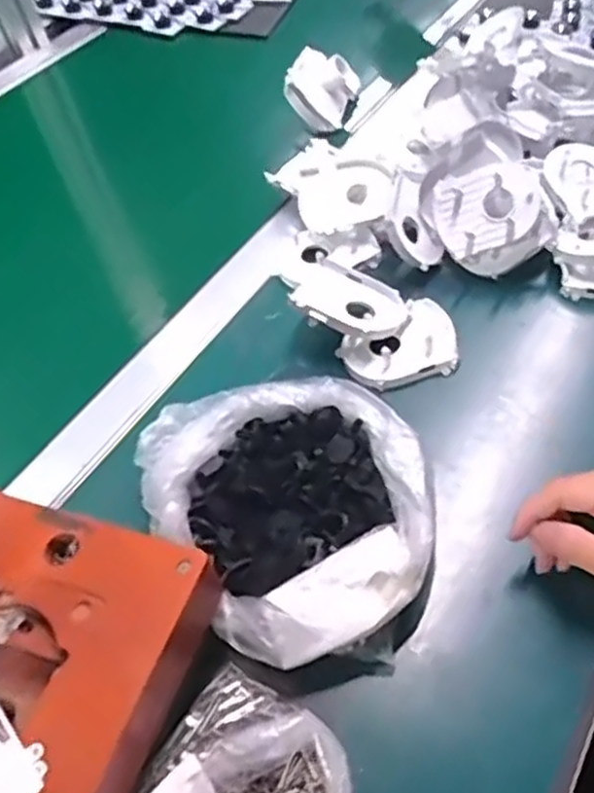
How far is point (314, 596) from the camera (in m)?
0.427
